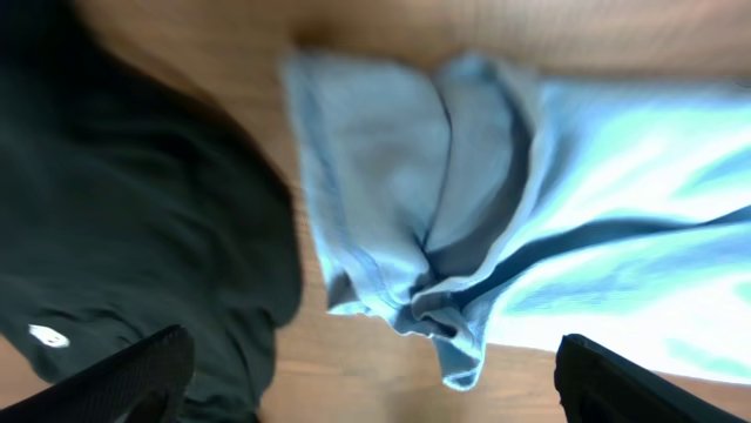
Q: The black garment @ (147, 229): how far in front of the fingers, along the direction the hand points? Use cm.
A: 10.0 centimeters
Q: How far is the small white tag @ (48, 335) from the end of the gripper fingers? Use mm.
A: 288 millimeters
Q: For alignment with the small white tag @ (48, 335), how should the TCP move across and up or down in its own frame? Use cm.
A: left by 22.8 centimeters, down by 12.1 centimeters
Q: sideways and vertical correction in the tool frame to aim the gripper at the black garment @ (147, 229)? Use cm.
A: left by 11.7 centimeters, down by 2.1 centimeters
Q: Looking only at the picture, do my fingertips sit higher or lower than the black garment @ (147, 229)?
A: lower
